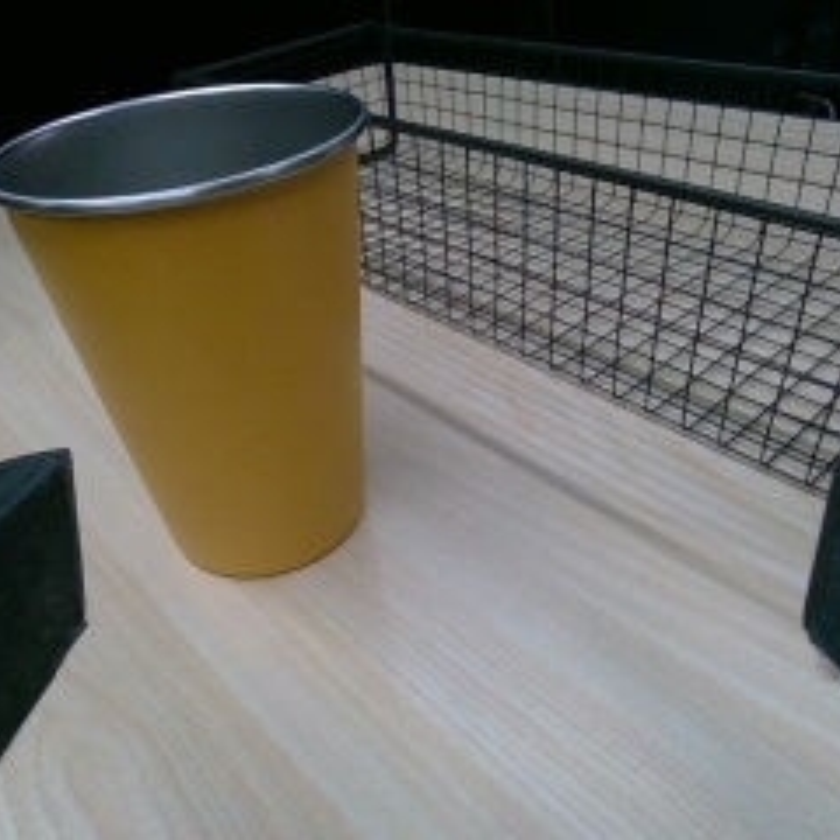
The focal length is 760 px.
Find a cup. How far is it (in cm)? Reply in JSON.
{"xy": [211, 323], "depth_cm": 15.4}
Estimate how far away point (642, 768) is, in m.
0.16
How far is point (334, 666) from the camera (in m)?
0.18
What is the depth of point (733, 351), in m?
0.27
